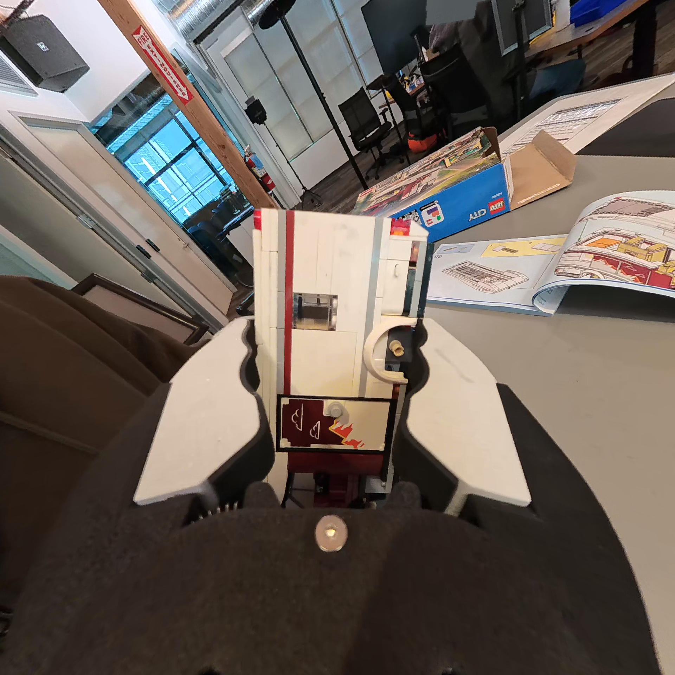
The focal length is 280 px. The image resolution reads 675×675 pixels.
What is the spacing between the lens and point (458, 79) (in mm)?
1798

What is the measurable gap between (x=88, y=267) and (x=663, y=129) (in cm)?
348.8

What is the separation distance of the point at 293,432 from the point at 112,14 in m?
3.303

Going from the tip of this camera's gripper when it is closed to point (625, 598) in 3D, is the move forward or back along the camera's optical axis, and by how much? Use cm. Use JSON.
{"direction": "back", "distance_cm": 9.9}

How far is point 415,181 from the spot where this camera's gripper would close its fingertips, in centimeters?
48.0

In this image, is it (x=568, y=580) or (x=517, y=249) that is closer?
(x=568, y=580)

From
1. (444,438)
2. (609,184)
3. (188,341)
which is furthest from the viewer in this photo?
(188,341)

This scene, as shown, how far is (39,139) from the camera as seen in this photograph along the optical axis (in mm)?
2464

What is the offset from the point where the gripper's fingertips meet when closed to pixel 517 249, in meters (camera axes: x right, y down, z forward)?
(0.230, -0.104, 0.216)

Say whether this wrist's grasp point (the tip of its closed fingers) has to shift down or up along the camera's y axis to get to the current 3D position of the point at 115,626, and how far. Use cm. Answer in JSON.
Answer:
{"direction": "down", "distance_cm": 4.9}

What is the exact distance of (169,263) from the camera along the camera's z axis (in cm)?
311.8

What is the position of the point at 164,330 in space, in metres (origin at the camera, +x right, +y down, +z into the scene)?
(-0.422, -0.016, 0.689)

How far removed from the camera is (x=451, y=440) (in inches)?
2.78

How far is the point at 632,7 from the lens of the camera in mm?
1415

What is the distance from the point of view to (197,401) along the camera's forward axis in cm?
8.1

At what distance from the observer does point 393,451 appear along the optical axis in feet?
0.262

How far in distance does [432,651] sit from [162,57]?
3.233m

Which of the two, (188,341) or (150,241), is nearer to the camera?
(188,341)

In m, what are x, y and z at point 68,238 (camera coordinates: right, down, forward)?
(-2.343, -0.866, 2.469)

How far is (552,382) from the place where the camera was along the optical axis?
23.7 centimetres

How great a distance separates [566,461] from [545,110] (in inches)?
33.45

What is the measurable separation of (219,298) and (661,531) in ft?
13.572

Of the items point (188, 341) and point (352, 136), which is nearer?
point (188, 341)

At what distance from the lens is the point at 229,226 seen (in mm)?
3780

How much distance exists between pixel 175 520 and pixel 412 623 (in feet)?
0.148

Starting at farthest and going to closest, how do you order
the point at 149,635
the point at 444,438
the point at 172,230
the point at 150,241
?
the point at 172,230
the point at 150,241
the point at 444,438
the point at 149,635

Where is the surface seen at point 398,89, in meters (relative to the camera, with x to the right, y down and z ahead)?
(0.601, -2.449, 2.792)
